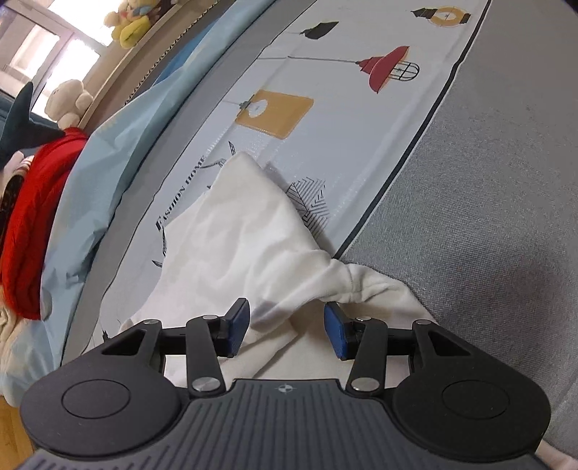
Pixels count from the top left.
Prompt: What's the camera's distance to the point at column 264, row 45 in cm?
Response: 36.2 centimeters

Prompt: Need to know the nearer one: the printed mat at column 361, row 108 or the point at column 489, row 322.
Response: the point at column 489, row 322

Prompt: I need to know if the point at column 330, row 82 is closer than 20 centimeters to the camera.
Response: no

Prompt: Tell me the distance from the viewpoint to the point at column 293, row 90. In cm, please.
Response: 27.7 centimeters

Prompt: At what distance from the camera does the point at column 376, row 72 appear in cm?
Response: 22.6 centimeters

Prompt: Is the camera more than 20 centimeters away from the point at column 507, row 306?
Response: no

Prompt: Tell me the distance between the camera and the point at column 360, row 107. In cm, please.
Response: 22.2 centimeters

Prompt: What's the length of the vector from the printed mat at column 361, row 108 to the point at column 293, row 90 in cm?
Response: 9.9 centimeters

